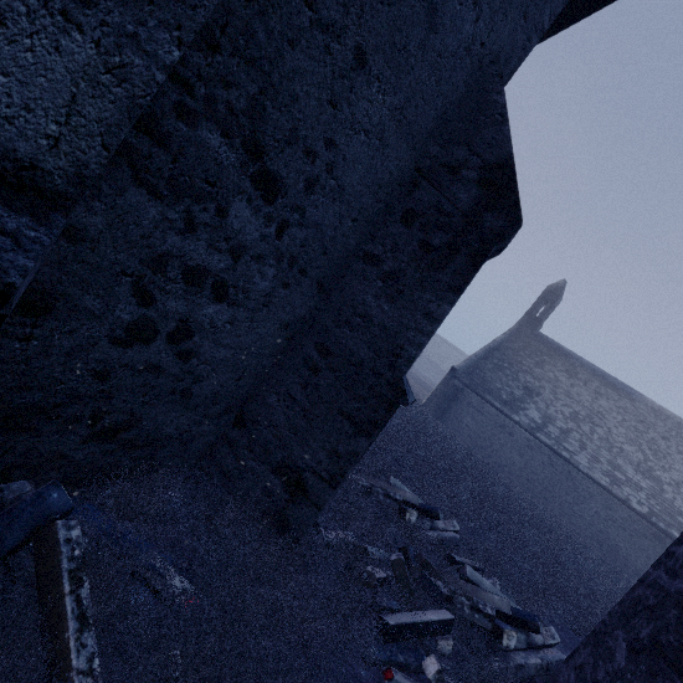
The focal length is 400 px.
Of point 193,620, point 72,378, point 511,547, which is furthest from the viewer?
point 511,547

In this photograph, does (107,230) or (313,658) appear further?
(313,658)

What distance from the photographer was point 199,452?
3929 millimetres

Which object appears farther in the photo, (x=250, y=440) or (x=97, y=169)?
(x=250, y=440)

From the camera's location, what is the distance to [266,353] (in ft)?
12.3

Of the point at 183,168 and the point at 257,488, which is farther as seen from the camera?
the point at 257,488

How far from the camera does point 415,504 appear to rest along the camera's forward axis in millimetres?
6773

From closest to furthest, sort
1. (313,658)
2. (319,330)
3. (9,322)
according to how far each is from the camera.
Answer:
(9,322) → (313,658) → (319,330)

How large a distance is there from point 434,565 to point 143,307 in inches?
210

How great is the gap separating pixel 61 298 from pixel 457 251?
305 centimetres

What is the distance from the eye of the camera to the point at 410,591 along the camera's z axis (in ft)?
14.9

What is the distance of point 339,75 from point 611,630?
6.23m

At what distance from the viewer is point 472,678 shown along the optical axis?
4.00 metres

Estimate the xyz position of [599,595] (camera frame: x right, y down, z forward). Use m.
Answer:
(6.35, 6.27, 9.96)

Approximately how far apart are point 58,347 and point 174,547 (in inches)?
78.5

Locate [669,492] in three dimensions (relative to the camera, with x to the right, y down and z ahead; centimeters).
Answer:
(1699, 782, 2099)

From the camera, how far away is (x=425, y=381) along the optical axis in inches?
2194

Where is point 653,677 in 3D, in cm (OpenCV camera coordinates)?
(270, 291, 351)

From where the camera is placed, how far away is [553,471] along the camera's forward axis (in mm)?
21817

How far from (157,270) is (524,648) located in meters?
6.44

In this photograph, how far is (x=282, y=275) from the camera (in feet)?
10.7

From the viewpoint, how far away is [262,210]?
273 cm

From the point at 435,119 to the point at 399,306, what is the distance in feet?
5.43
